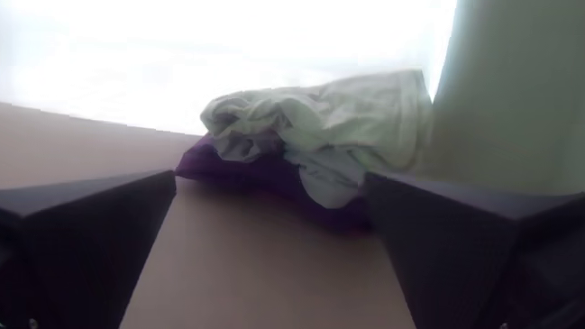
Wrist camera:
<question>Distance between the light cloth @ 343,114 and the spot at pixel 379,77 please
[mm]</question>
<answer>103</answer>
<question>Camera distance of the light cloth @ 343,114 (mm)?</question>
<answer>328</answer>
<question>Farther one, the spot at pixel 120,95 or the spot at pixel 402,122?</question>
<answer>spot at pixel 120,95</answer>
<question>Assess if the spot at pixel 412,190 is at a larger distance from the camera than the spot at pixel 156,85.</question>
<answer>No.</answer>
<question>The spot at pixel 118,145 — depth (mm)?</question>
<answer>442</answer>
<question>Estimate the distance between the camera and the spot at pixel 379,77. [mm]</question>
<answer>387</answer>
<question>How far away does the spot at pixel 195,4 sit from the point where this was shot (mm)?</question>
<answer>589</answer>
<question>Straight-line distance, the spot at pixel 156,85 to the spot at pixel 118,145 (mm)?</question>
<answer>269</answer>
